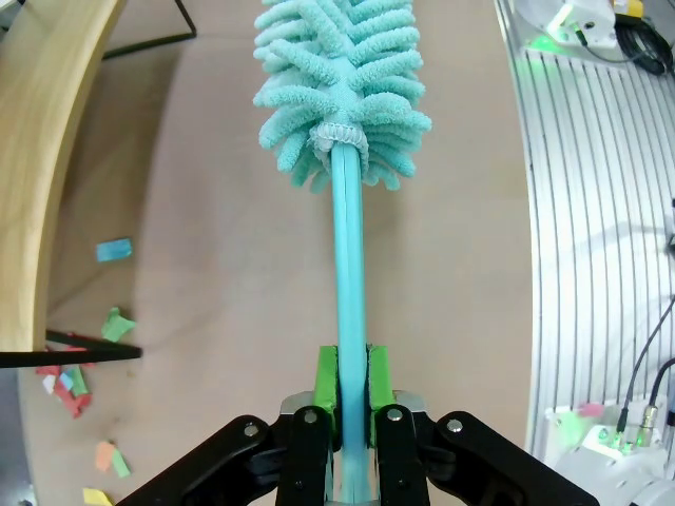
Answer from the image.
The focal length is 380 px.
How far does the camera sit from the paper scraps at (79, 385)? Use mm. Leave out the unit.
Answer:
350
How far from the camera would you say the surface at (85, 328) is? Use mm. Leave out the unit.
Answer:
364
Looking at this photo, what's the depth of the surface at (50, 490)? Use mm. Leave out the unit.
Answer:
331
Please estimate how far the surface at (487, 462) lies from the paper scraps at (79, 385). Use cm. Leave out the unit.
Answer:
44.1
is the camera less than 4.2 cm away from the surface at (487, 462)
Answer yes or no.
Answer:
no
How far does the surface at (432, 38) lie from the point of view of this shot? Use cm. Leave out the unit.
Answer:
40.0
